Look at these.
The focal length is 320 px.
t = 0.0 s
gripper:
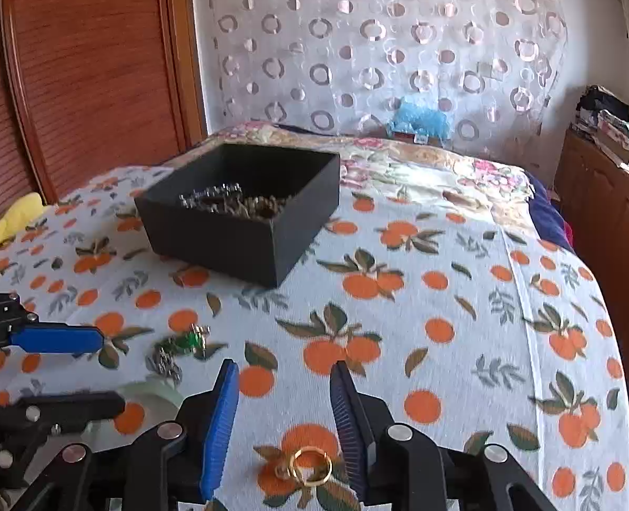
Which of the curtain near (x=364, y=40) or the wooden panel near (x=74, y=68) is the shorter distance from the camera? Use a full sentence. Comparing how far the curtain near (x=364, y=40) and the wooden panel near (x=74, y=68) are from the camera, the nearer is the wooden panel.
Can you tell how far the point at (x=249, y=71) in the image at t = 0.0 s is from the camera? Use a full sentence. By my estimate, the point at (x=249, y=71) in the image at t = 0.0 s is 6.3 feet from the camera.
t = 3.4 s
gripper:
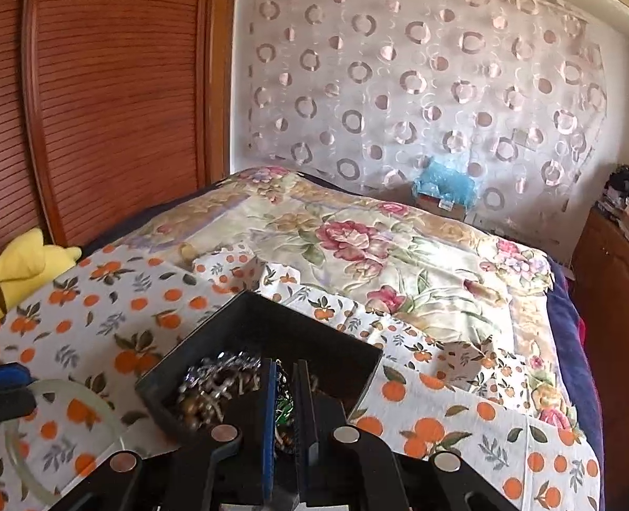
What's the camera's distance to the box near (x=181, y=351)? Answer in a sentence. The camera's distance to the box near (x=181, y=351) comes out to 0.7 feet.
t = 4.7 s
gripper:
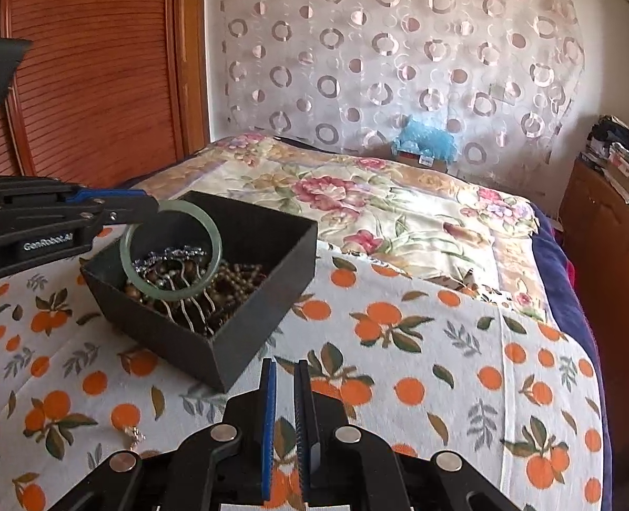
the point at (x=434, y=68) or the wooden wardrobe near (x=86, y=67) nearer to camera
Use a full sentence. Weighing the point at (x=434, y=68) against the wooden wardrobe near (x=86, y=67) for camera distance, the nearer is the wooden wardrobe near (x=86, y=67).
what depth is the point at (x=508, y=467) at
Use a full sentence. By my estimate, the point at (x=508, y=467) is 0.5 feet from the camera.
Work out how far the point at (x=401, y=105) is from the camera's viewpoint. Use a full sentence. The camera is separated from the point at (x=401, y=105) by 5.8 feet.
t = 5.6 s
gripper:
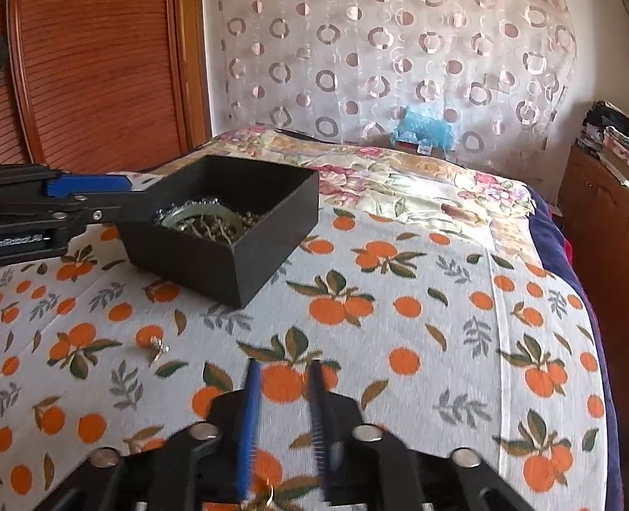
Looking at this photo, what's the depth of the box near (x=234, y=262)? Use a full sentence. The box near (x=234, y=262) has a depth from the camera of 0.6 feet.
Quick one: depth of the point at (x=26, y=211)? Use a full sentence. Along the camera's viewing axis, the point at (x=26, y=211) is 0.3 feet out.
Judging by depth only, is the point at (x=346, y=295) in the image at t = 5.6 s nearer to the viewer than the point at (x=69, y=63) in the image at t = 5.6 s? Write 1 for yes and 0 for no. 1
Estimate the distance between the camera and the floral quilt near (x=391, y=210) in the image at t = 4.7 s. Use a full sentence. From where the picture was taken, the floral quilt near (x=391, y=210) in the image at t = 4.7 s is about 3.3 feet away.
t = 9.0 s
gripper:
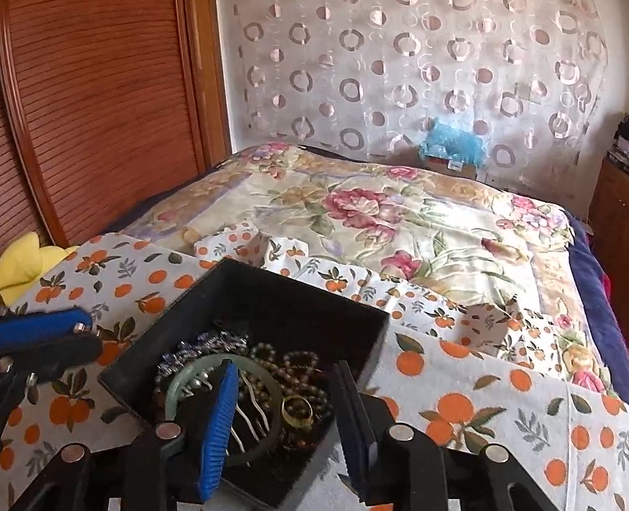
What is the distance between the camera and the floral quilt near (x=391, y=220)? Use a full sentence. In camera coordinates, the floral quilt near (x=391, y=220) has a depth of 3.1 feet.
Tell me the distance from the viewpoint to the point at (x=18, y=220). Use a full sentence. Along the camera's viewing axis, the point at (x=18, y=220) is 2.0 feet out.
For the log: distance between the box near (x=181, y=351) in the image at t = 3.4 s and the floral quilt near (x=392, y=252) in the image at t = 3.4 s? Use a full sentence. distance from the box near (x=181, y=351) in the image at t = 3.4 s to the floral quilt near (x=392, y=252) in the image at t = 3.4 s is roughly 3.0 feet
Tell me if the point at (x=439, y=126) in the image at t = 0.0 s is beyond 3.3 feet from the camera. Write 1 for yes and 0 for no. 1
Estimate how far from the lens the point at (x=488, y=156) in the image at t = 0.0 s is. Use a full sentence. In camera coordinates, the point at (x=488, y=156) in the image at t = 0.0 s has a depth of 5.8 feet.
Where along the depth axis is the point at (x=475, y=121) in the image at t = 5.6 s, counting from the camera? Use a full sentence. The point at (x=475, y=121) in the image at t = 5.6 s lies at roughly 5.5 feet from the camera.
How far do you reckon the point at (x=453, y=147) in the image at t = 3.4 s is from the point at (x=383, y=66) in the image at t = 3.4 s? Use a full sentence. A string stretched from the point at (x=453, y=147) in the image at t = 3.4 s to the point at (x=383, y=66) in the image at t = 3.4 s would measure 2.0 feet.
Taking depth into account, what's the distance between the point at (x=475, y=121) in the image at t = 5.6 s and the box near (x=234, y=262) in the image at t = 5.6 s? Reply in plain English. Straight-line distance, the point at (x=475, y=121) in the image at t = 5.6 s to the box near (x=234, y=262) in the image at t = 5.6 s: 6.5 feet.
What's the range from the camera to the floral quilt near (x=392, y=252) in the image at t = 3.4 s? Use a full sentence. The camera sees the floral quilt near (x=392, y=252) in the image at t = 3.4 s at a depth of 3.4 feet.
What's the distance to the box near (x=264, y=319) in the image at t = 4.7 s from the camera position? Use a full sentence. By my estimate, the box near (x=264, y=319) in the image at t = 4.7 s is 0.6 feet from the camera.
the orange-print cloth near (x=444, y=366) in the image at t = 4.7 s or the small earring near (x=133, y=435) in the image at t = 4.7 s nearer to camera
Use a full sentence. Comparing how far the orange-print cloth near (x=444, y=366) in the image at t = 4.7 s and the small earring near (x=133, y=435) in the image at t = 4.7 s are from the camera, the nearer is the small earring.
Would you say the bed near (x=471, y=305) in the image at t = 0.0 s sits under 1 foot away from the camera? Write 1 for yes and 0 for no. 1
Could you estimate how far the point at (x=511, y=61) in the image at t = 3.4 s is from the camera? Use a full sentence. Relative to the camera, the point at (x=511, y=61) in the image at t = 3.4 s sits at a depth of 4.3 feet.
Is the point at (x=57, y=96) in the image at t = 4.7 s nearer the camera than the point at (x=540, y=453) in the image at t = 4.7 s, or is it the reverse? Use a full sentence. Of the point at (x=57, y=96) in the image at t = 4.7 s and the point at (x=540, y=453) in the image at t = 4.7 s, nearest the camera position is the point at (x=540, y=453) in the image at t = 4.7 s.
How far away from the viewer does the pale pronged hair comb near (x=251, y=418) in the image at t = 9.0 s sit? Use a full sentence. Looking through the camera, the pale pronged hair comb near (x=251, y=418) in the image at t = 9.0 s is about 0.6 feet away.
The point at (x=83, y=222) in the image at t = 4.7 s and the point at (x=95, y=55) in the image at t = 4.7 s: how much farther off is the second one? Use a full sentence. The distance from the camera to the point at (x=95, y=55) in the image at t = 4.7 s exceeds that to the point at (x=83, y=222) in the image at t = 4.7 s by 2.0 feet.
